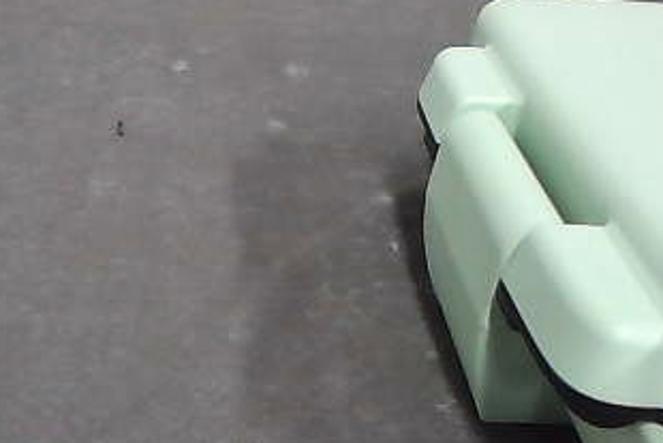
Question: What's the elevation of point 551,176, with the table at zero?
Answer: 0.07 m

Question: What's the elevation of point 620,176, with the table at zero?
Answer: 0.09 m

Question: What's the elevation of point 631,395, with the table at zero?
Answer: 0.07 m

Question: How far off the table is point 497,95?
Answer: 0.08 m

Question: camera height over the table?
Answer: 0.21 m

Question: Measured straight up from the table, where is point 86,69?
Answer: 0.00 m

